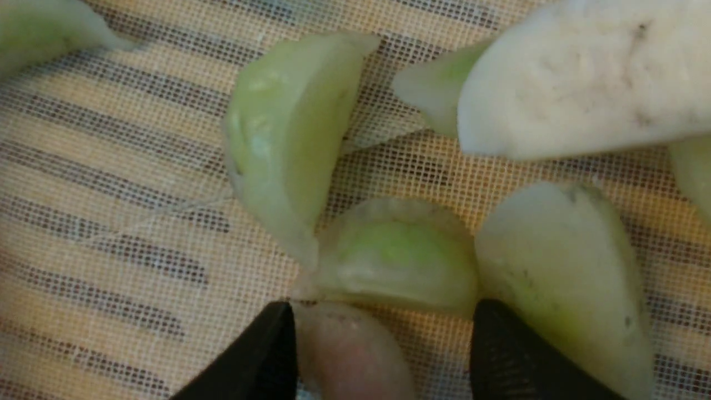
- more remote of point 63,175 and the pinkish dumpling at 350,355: point 63,175
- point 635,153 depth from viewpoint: 0.122 m
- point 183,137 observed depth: 0.131 m
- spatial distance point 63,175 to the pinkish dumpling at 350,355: 0.088 m
